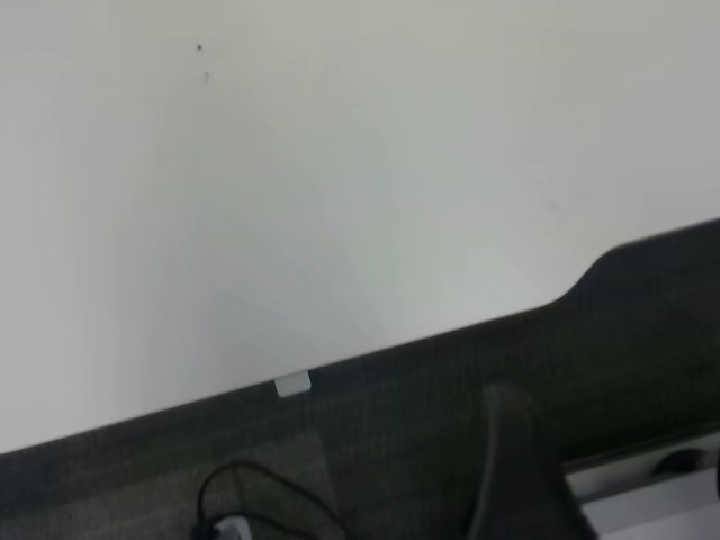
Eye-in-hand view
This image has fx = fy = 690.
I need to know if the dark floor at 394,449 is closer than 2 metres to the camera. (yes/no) yes
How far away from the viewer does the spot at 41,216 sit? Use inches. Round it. 19 inches
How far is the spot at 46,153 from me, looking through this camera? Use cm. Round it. 48 centimetres
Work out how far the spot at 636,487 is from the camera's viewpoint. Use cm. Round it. 109 centimetres
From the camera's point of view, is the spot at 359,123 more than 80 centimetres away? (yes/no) no
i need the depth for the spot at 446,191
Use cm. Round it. 46 centimetres
